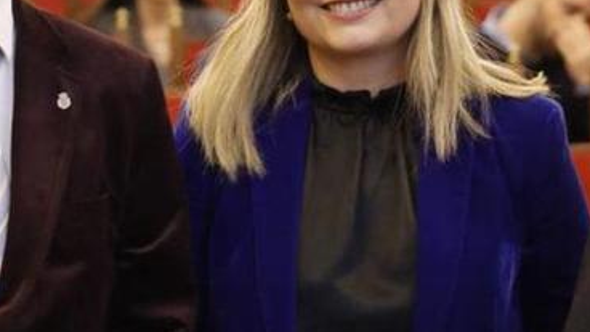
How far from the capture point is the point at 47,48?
101 inches

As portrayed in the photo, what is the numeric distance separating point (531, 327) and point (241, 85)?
1.49ft

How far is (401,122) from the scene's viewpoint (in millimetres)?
2773

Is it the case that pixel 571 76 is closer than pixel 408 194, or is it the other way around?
pixel 408 194

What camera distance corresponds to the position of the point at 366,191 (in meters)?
2.74

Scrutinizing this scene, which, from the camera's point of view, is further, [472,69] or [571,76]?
[571,76]

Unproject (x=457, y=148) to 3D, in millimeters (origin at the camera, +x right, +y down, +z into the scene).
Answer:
(189, -20, 2723)

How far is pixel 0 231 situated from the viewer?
2.51m

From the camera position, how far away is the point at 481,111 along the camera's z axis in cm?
278

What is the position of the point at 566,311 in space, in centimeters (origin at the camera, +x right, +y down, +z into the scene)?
(32, 17, 279)

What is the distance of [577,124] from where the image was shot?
6843 millimetres

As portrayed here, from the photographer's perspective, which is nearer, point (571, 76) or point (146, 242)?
point (146, 242)

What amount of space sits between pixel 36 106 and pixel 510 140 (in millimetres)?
584

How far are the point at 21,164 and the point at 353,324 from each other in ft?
1.44

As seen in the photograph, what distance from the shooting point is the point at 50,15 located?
2.64 meters

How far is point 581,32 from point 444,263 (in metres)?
4.64

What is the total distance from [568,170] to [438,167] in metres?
0.18

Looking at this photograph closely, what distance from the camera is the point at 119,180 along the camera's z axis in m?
2.57

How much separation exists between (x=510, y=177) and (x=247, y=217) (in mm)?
314

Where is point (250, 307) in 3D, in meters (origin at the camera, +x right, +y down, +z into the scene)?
(-0.05, 0.16, 2.72)

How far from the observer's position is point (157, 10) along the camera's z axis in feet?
25.5
